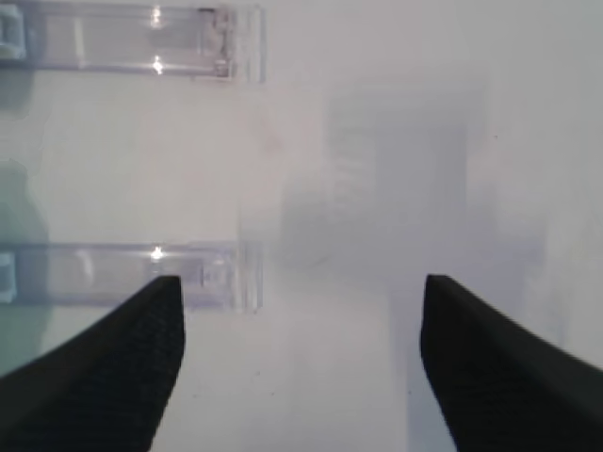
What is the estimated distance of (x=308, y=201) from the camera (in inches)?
9.82

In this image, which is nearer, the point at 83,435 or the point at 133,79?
the point at 83,435

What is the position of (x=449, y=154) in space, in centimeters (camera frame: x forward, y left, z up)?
(25.0, -7.9, 3.1)

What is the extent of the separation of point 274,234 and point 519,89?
0.152m

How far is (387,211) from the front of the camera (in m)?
0.252

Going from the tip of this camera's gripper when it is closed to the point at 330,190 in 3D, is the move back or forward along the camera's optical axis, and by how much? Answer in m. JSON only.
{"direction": "forward", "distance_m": 0.127}

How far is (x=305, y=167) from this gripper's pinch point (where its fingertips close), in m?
0.134

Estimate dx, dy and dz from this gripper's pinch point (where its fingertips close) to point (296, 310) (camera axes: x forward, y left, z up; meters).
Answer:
(0.134, 0.004, -0.030)

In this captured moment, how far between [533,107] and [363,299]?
0.456 ft

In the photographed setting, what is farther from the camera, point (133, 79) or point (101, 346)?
point (133, 79)

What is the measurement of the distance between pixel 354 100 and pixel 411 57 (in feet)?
0.120

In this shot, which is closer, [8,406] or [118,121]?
[8,406]

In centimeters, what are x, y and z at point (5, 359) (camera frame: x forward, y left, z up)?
(24.9, 16.1, -7.9)

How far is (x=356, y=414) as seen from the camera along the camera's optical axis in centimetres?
26.5

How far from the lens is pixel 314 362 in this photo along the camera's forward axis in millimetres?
260

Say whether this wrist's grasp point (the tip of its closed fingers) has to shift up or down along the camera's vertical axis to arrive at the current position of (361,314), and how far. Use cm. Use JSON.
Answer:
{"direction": "down", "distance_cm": 3.2}

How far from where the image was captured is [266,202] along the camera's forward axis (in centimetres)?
24.8

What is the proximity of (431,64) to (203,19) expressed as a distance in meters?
0.120

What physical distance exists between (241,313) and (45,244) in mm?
109

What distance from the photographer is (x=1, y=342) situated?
0.814 ft

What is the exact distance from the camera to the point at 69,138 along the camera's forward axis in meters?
0.239

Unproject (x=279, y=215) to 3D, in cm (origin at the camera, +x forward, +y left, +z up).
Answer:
(24.9, 1.4, -0.2)

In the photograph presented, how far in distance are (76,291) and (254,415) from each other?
11.9 cm

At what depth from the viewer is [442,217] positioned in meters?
0.254

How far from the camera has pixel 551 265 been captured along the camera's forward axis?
0.855ft
